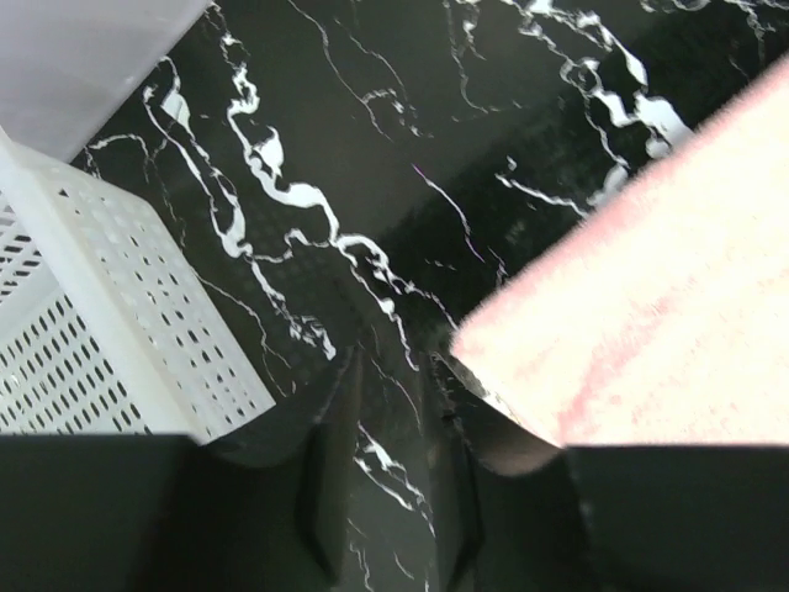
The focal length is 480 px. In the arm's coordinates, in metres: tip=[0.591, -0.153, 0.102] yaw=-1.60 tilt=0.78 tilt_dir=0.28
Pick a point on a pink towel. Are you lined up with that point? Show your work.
Pink towel: pixel (642, 333)
Where the gripper would land if lowered straight down: (442, 319)
Offset right in the picture ≈ 0.086 m
Offset up in the picture ≈ 0.002 m
Picture right, in the arm's axes = (cos(yaw), sin(yaw)) = (cos(-1.60), sin(-1.60)) = (-0.029, -1.000)
Picture up, in the arm's axes = (-sin(yaw), cos(yaw)) = (1.000, -0.029)
Move = offset right × picture right + offset up × picture up = 0.086 × (-0.029, -1.000) + 0.002 × (1.000, -0.029) = (0.000, -0.086) m
New position = tip + move = (0.591, -0.153) + (0.000, -0.086) = (0.591, -0.239) m
Distance to move = √(0.000² + (-0.086)²) = 0.086 m
Lined up (within 0.02 m)? 0.086 ≥ 0.02, so no
